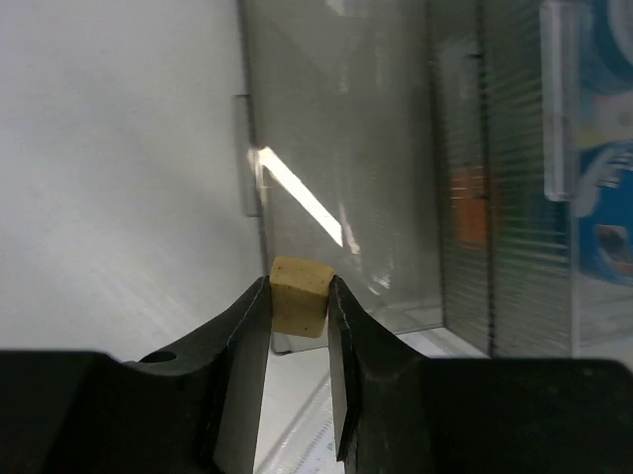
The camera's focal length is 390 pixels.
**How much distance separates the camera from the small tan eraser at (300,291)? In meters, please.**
Approx. 0.139 m

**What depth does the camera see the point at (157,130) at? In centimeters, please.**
Approx. 25.7 cm

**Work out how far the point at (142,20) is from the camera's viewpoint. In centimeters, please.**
Approx. 24.9 cm

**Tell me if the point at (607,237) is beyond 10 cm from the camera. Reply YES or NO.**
YES

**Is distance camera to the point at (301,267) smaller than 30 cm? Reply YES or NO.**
YES

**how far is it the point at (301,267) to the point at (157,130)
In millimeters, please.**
Approx. 171 mm

